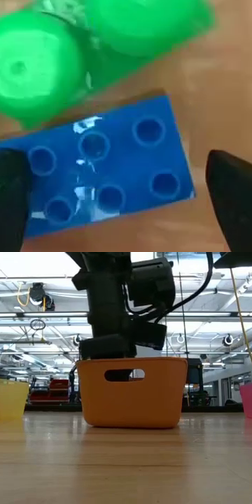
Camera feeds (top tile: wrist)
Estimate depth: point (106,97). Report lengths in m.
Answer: Approx. 0.107 m.
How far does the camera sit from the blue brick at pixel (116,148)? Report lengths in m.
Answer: Approx. 0.095 m.
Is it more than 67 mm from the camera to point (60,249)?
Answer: Yes.
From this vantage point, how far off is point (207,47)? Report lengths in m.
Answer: Approx. 0.107 m.
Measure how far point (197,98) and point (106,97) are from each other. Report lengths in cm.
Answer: Approx. 2.8 cm.
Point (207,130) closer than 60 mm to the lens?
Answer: No.
